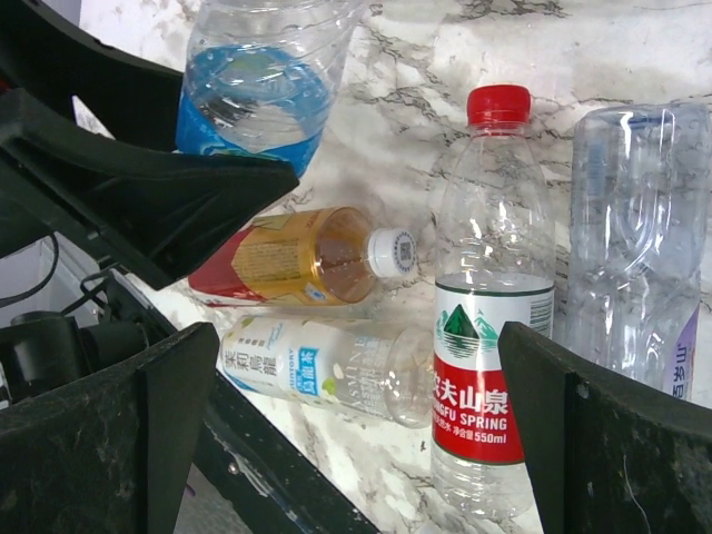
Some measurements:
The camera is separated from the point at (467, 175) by 26 centimetres.
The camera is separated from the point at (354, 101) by 34 centimetres.
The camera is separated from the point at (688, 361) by 22 centimetres.
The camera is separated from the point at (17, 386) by 43 centimetres.
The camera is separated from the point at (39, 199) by 18 centimetres.
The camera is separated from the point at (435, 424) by 26 centimetres.
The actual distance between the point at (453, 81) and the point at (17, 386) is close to 44 centimetres.
